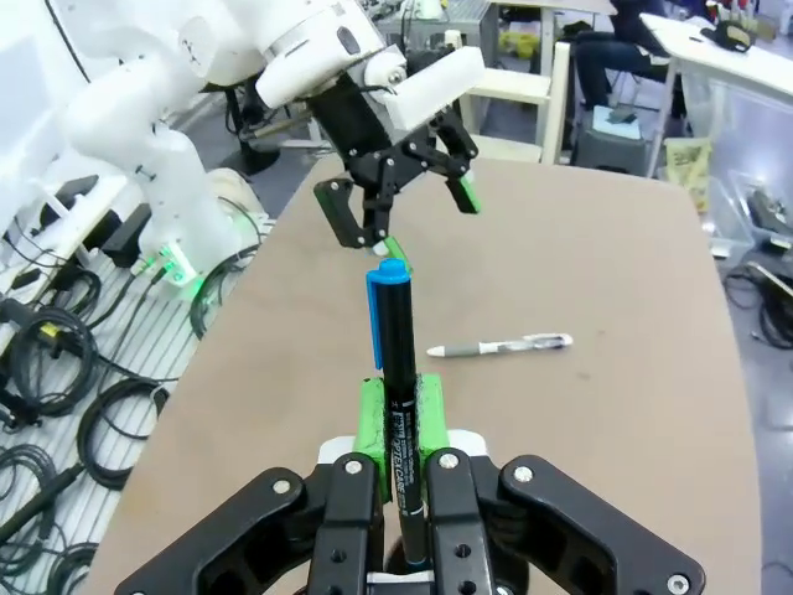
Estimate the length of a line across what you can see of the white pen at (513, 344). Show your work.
Physical size ≈ 14.3 cm
Endpoints: (426, 352), (572, 339)
Size in pixels = √((572 - 426)² + (352 - 339)²) = 147 px
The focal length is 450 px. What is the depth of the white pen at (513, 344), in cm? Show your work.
Depth = focal length × physical size / size in pixels = 450 × 14.3 / 147 = 43.8 cm
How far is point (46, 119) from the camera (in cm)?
79.0
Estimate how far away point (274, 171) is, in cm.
231.5
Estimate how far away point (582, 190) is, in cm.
57.6
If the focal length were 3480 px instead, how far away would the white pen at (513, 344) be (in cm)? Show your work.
Depth = focal length × physical size / size in pixels = 3480 × 14.3 / 147 = 338.5 cm
